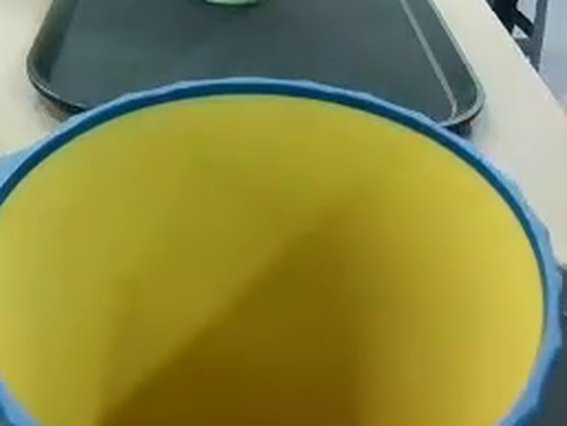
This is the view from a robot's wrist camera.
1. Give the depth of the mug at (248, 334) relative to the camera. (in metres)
The depth is 0.149 metres.
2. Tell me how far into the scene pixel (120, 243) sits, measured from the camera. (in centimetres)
Close to 12.8 centimetres.
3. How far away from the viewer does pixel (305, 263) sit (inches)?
Estimated at 5.5 inches.
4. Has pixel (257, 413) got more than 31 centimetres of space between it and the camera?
Nope.
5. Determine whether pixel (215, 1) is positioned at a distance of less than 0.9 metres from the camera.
Yep.
